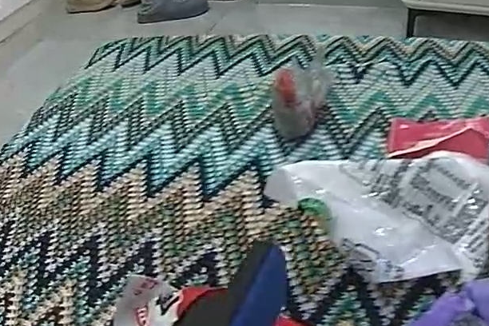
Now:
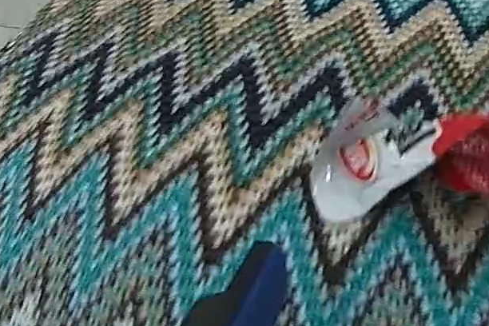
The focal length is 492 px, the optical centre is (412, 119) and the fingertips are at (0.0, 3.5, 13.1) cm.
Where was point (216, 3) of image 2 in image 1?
[132, 192]
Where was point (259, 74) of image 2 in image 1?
[156, 257]
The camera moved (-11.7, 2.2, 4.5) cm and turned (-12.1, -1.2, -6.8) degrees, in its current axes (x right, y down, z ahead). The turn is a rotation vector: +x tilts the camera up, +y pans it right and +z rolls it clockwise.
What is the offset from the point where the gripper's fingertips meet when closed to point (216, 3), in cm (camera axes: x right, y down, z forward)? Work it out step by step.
In image 1: (132, 192)
Lens distortion: too large to triangulate
Estimated depth: about 24.6 cm
Right of the camera: about -10.6 cm
Down from the camera: about -6.3 cm
Offset = (right, down, depth) - fingertips = (-10.6, -6.3, 24.6) - (0.0, 3.5, 13.1) = (-10.6, -9.8, 11.5) cm
Between the fingers? no
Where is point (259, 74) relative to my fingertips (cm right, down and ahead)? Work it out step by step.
In image 1: (156, 257)
Lens distortion: too large to triangulate
Estimated depth: about 21.1 cm
Right of the camera: about -6.8 cm
Down from the camera: about -2.0 cm
Offset = (right, down, depth) - fingertips = (-6.8, -2.0, 21.1) - (0.0, 3.5, 13.1) = (-6.8, -5.5, 8.0) cm
Between the fingers? no
